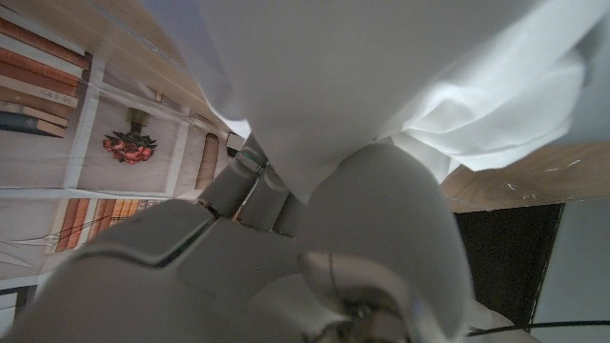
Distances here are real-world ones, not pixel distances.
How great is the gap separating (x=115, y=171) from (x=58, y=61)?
0.858 feet

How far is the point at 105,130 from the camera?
0.424 meters

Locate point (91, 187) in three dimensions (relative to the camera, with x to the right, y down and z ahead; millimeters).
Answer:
(-433, 15, 423)

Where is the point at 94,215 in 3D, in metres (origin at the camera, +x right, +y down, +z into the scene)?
(-0.439, 0.070, 0.435)

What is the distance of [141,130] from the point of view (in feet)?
1.570

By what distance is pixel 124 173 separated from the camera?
465 mm

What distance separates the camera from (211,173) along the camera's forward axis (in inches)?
25.88

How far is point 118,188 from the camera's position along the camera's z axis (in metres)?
0.460

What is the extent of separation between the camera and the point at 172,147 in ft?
1.784

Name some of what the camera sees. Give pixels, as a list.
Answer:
- cloth (400, 76)

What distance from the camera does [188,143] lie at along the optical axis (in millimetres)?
576

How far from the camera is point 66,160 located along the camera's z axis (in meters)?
0.384
